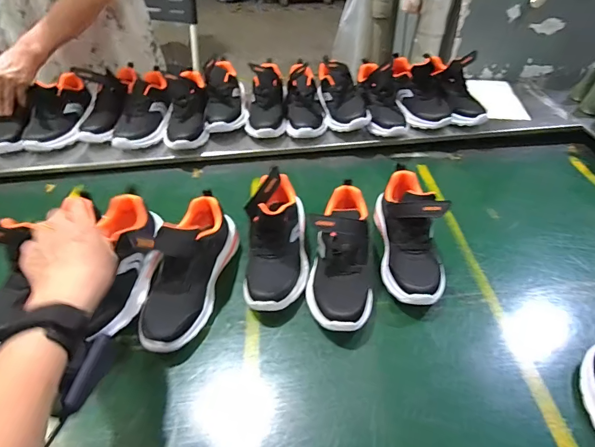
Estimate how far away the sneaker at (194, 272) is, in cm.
52.4
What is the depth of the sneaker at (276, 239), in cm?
55.1
